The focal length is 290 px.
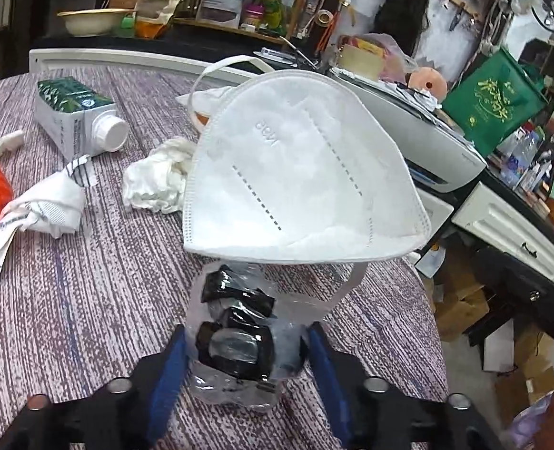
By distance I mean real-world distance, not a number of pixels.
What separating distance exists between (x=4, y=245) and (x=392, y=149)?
20.9cm

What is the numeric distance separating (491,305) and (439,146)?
3.243 feet

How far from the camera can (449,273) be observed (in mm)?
1056

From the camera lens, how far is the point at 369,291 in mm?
196

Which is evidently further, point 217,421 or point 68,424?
point 217,421

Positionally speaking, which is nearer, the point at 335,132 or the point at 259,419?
the point at 259,419

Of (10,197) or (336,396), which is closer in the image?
(336,396)

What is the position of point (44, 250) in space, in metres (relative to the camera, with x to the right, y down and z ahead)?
(-0.136, 0.012, 0.131)

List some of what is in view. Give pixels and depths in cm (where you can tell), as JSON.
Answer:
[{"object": "green-and-white carton", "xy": [77, 112], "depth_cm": 16.4}, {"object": "wadded tissue", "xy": [153, 179], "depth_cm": 17.0}, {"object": "clear crumpled wrapper", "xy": [239, 341]}, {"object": "twisted printed paper", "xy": [34, 217], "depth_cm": 11.7}, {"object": "white mask", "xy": [296, 174], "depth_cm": 13.6}]

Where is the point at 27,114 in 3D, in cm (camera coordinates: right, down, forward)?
(-28.7, -14.3, 23.3)

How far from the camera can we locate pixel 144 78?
388mm

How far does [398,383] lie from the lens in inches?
5.78

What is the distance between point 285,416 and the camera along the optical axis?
115 mm

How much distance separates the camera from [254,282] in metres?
0.11

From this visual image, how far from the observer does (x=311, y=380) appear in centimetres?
13.3

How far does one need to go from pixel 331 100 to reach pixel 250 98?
40 millimetres

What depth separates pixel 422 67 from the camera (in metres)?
0.78

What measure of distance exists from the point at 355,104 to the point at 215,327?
0.12 meters
